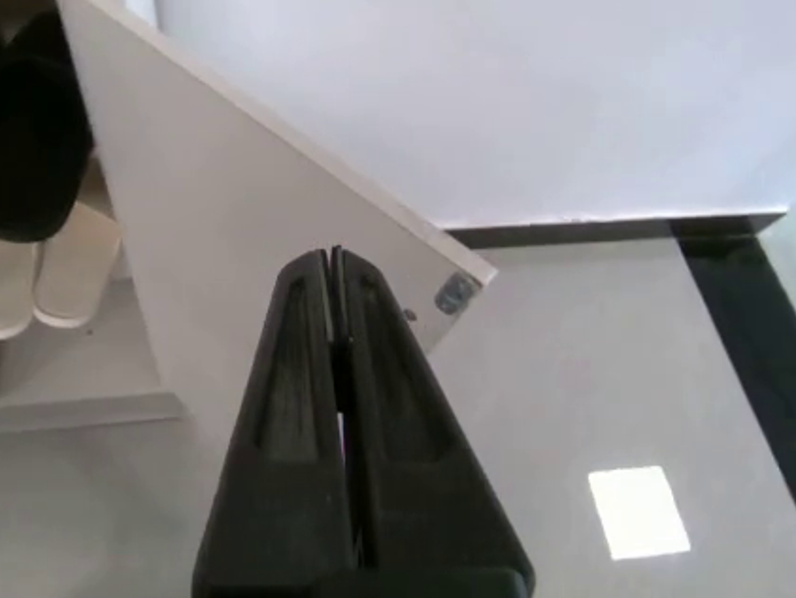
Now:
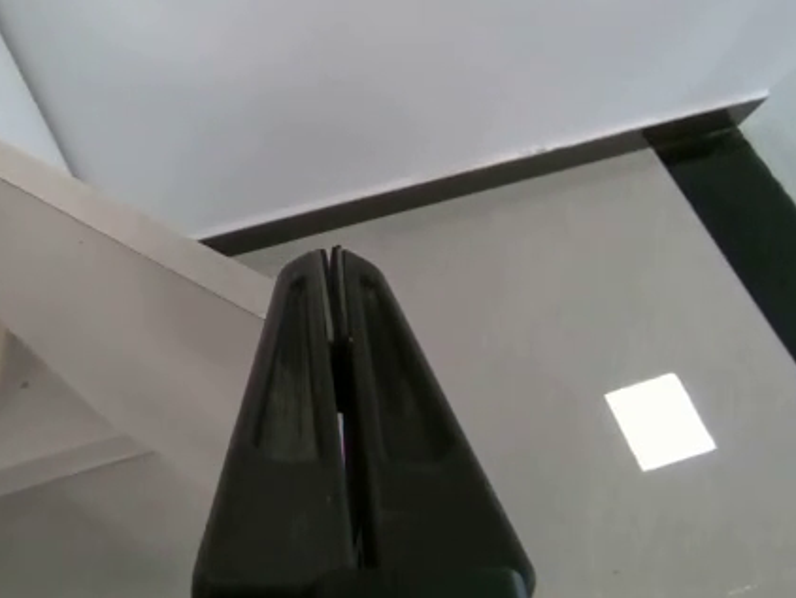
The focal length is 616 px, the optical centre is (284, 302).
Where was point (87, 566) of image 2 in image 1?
[110, 506]
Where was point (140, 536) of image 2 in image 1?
[162, 489]
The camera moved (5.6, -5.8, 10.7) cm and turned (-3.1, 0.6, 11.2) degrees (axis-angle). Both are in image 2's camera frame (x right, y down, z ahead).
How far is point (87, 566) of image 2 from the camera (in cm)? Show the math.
In image 1: (110, 506)
Lens distortion: small
With the camera's turn undone = (110, 506) rotated by (3.1, -0.6, -11.2) degrees = (145, 500)
Shift in y = 500 − 566 = -66 px
Pixels from centre = 500 − 302 = 198 px
Depth = (focal length × move down − pixels from centre × move ahead) / shift = (616 × (-5.8) − 198 × 10.7) / (-66) = (-3572.8 − 2118.6) / (-66) = -5691.4 / (-66) = 86.2 cm
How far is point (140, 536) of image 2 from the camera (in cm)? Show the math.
In image 1: (162, 489)
Lens distortion: small
With the camera's turn undone = (162, 489) rotated by (3.1, -0.6, -11.2) degrees = (192, 474)
Shift in y = 474 − 536 = -62 px
Pixels from centre = 474 − 302 = 172 px
Depth = (focal length × move down − pixels from centre × move ahead) / shift = (616 × (-5.8) − 172 × 10.7) / (-62) = (-3572.8 − 1840.4) / (-62) = -5413.2 / (-62) = 87.3 cm
